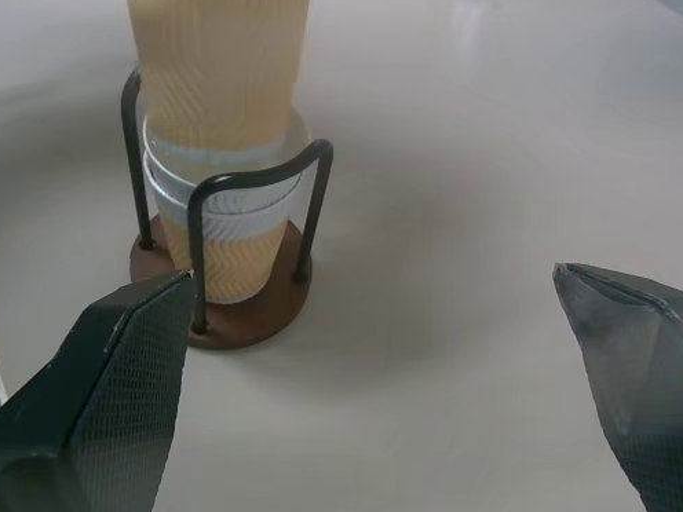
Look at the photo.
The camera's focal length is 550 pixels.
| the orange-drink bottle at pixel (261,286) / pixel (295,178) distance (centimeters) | No orange-drink bottle in this image |
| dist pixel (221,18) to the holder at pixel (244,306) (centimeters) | 16 |
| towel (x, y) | Not visible |
